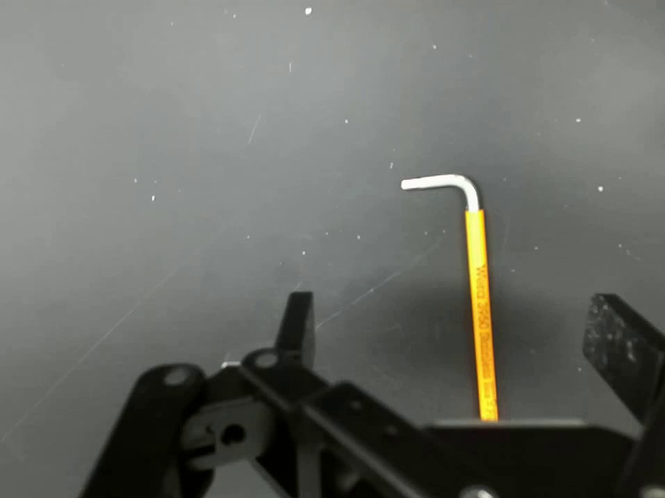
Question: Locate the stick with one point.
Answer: <481, 310>

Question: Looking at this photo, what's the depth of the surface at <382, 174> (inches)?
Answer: 9 inches

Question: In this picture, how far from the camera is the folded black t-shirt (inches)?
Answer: I don't see any folded black t-shirt in this image.

